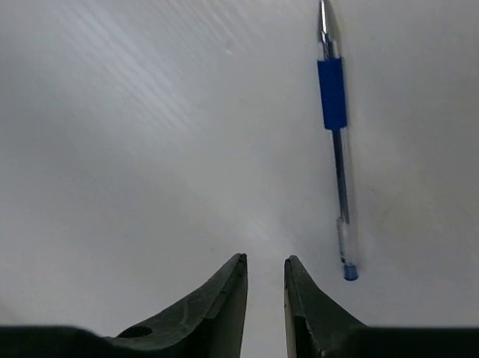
Tell the distance of the fingers tips to the blue pen. In meters, please. Format: JSON Answer: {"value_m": 0.085}
